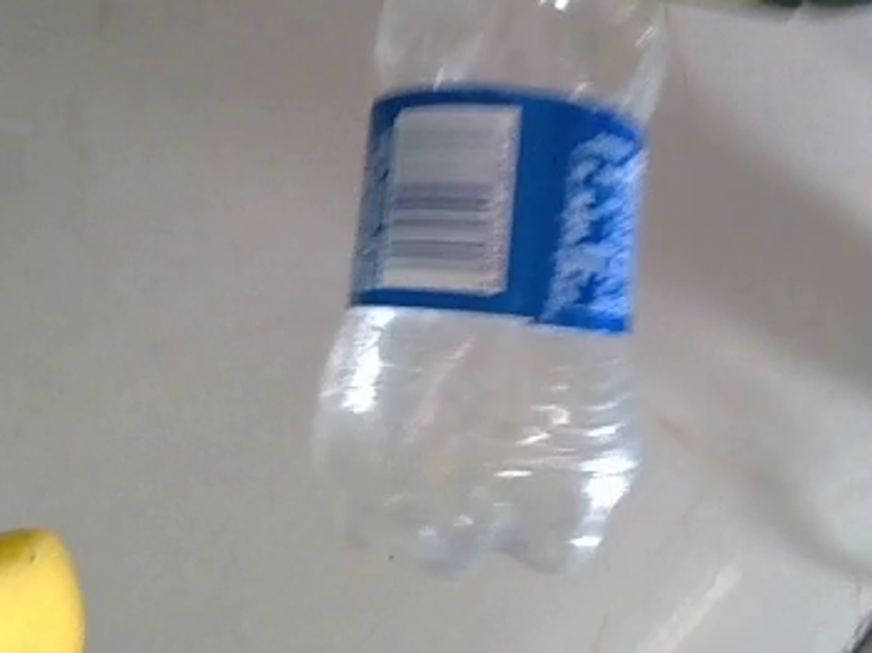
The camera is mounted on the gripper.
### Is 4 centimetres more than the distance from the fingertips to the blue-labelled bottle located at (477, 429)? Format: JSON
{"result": false}

